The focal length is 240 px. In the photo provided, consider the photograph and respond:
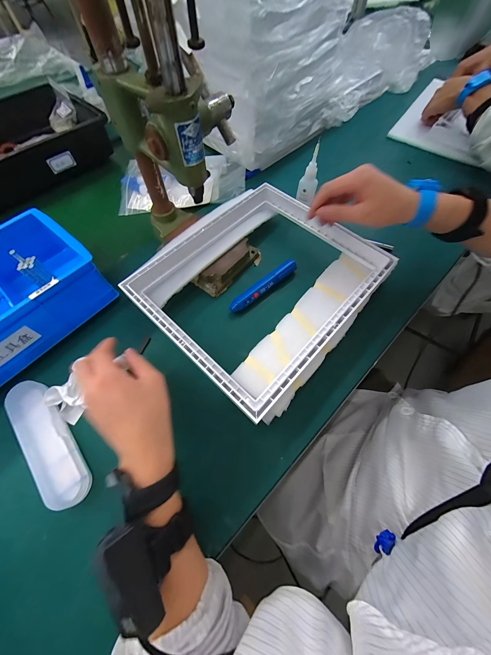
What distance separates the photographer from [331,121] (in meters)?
0.62

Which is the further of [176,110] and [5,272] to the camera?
[5,272]

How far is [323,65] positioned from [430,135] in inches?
12.01

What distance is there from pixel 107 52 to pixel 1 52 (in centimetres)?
110.9

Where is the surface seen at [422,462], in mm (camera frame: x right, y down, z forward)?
(217, 166, 300)

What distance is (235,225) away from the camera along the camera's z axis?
43.4 cm

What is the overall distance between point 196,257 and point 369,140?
2.163 ft

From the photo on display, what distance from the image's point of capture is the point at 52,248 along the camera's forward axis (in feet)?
1.43

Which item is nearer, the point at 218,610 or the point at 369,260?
the point at 218,610

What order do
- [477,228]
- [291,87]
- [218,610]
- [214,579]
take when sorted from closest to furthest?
[218,610]
[214,579]
[477,228]
[291,87]

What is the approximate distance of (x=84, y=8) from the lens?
23.6cm

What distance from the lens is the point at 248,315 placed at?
1.362ft

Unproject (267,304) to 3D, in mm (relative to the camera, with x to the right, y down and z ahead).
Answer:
(39, -41, 433)

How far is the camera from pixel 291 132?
1.787ft

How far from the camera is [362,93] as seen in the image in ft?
2.21

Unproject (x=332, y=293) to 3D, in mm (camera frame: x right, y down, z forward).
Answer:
(134, -53, 378)

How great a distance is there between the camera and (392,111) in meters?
0.73

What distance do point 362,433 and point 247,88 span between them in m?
0.64

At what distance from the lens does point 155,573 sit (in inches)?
7.74

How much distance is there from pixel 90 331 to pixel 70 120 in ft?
1.88

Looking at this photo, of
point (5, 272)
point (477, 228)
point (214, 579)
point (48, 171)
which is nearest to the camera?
point (214, 579)

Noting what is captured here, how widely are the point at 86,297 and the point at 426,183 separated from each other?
49.8cm

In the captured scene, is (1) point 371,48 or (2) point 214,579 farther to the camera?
(1) point 371,48
